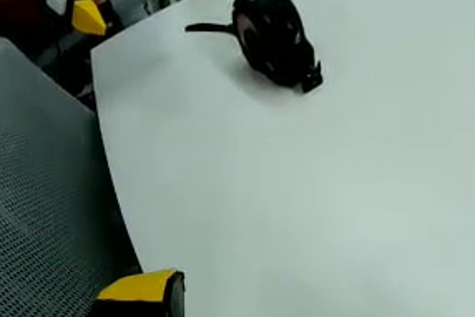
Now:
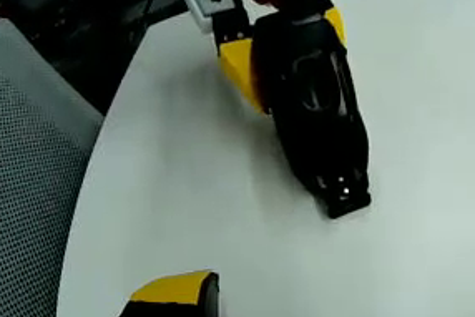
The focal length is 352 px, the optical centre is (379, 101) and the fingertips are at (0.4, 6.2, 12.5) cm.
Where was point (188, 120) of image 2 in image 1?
[168, 105]
